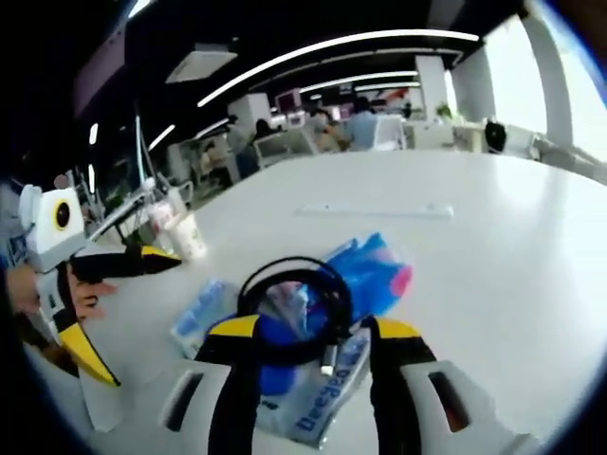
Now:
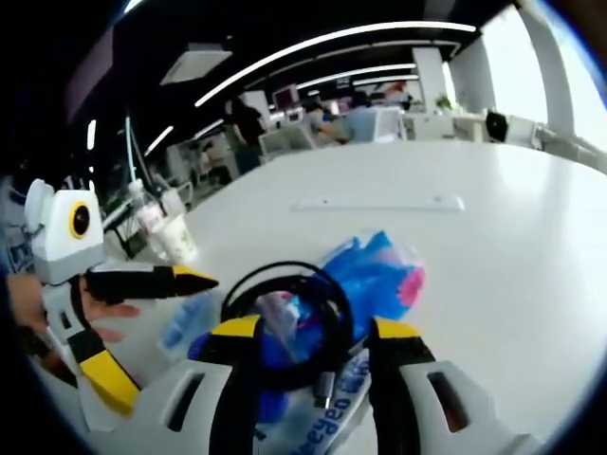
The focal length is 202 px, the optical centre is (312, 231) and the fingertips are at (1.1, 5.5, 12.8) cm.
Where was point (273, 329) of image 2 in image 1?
[282, 314]
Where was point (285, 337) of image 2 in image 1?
[293, 320]
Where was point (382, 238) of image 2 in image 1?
[378, 239]
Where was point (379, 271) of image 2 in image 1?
[374, 267]
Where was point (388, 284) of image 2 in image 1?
[382, 278]
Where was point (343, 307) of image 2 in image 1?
[344, 295]
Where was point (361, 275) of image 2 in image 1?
[359, 270]
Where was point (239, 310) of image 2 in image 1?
[250, 302]
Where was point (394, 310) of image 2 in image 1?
[386, 299]
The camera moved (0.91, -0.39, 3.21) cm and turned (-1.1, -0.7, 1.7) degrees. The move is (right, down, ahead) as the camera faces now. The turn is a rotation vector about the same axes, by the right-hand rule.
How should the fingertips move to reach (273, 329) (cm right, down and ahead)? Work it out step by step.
Match in image 1: (282, 314)
Lens distortion: too large to triangulate
Depth ≈ 14.8 cm
Right of the camera ≈ -3.2 cm
Down from the camera ≈ 8.0 cm
From the fingertips = (right, down, depth) - fingertips = (-3.2, 8.0, 14.8) - (1.1, 5.5, 12.8) = (-4.3, 2.5, 2.0) cm
Between the fingers? no
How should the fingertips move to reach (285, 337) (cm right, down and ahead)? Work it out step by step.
Match in image 1: (293, 320)
Lens distortion: too large to triangulate
Depth ≈ 13.6 cm
Right of the camera ≈ -2.1 cm
Down from the camera ≈ 8.1 cm
From the fingertips = (right, down, depth) - fingertips = (-2.1, 8.1, 13.6) - (1.1, 5.5, 12.8) = (-3.2, 2.6, 0.8) cm
Between the fingers? no
